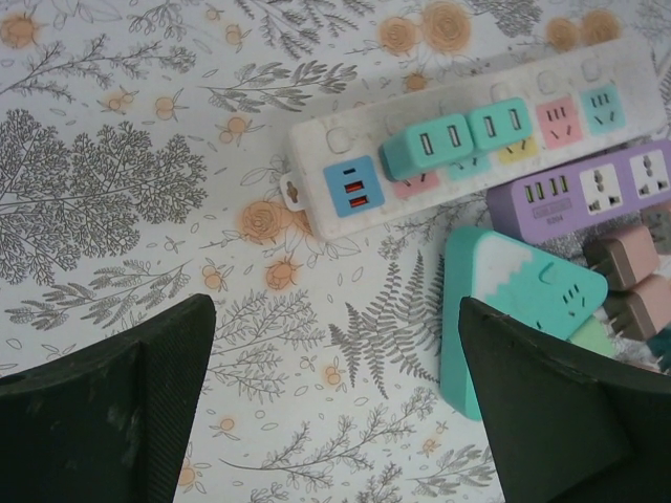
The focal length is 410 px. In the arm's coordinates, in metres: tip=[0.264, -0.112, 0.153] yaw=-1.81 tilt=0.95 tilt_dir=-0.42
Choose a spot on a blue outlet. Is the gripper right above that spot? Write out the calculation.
Blue outlet: at (352, 182)
Where the gripper would land: (288, 291)
Error right in the picture: about 0.037 m
Error up in the picture: about 0.071 m
Picture right, in the arm's axes = (cos(yaw), sin(yaw)) = (cos(-1.81), sin(-1.81)) = (-0.237, -0.972)
Picture up, in the arm's axes = (-sin(yaw), cos(yaw)) = (0.972, -0.237)
Move = error right * picture right + error up * picture up = 0.037 * (-0.237, -0.972) + 0.071 * (0.972, -0.237) = (0.060, -0.053) m
New position = tip + move = (0.264, -0.112) + (0.060, -0.053) = (0.324, -0.165) m
Length of the move = sqrt(0.060^2 + (-0.053)^2) = 0.080 m
Lined up (within 0.02 m)? 0.080 >= 0.02, so no
